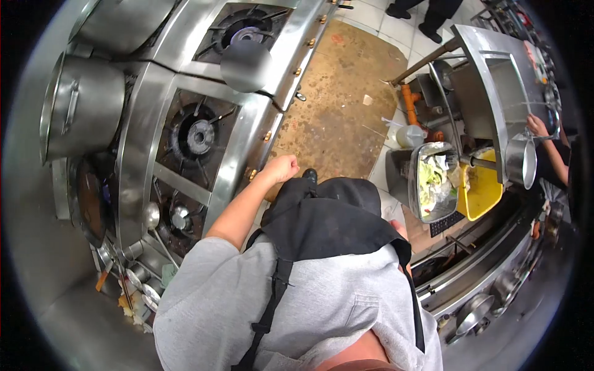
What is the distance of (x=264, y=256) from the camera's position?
0.22 meters

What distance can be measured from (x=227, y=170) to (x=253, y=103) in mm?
231

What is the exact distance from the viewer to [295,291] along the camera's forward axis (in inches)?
6.95

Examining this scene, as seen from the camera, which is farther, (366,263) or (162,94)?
(162,94)

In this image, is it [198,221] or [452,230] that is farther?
[452,230]

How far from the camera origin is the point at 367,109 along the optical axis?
118.6cm

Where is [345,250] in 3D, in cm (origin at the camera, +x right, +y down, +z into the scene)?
(7.0, 8.9, 23.9)

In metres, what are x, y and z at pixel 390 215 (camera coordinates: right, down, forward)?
(0.720, 0.231, 1.271)

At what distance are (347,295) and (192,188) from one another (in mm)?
590

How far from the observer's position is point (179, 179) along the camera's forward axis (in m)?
0.60

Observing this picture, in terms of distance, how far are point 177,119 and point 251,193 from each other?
464mm

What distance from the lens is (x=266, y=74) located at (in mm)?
527

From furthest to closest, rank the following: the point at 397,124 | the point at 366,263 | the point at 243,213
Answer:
the point at 397,124 > the point at 243,213 > the point at 366,263

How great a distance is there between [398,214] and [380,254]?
1.18 meters

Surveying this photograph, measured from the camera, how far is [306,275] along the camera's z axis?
19.8cm

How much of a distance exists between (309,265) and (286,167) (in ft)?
1.18

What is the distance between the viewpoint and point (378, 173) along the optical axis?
1.26 meters

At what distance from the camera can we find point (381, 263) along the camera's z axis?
26.2cm

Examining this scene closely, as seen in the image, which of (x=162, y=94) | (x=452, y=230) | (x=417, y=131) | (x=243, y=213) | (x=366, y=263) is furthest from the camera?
(x=452, y=230)

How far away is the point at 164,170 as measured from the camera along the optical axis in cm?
60.1

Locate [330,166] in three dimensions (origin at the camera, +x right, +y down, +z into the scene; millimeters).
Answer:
(255, -125, 1293)

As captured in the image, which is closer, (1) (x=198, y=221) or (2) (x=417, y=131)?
(1) (x=198, y=221)

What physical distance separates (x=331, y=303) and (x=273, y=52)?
0.65m
